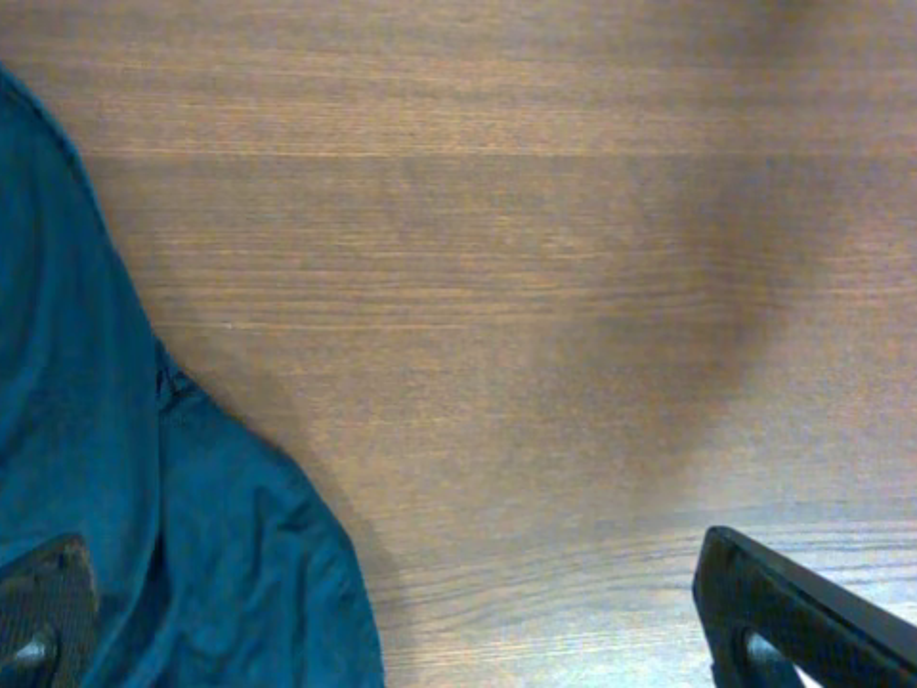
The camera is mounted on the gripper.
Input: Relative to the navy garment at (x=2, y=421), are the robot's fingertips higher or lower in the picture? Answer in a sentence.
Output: In the picture, the robot's fingertips appear lower than the navy garment at (x=2, y=421).
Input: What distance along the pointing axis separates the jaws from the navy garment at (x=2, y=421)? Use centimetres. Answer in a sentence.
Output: The approach depth from the fingertips to the navy garment at (x=2, y=421) is about 18.8 cm.
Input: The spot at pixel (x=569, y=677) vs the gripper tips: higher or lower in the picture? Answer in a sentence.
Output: The spot at pixel (x=569, y=677) is lower in the picture.
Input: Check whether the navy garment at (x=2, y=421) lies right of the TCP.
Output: no
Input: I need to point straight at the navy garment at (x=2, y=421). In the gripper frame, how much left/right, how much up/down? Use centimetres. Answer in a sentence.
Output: The alignment correction needed for the navy garment at (x=2, y=421) in the gripper's own frame is 19.9 cm left and 9.8 cm down.
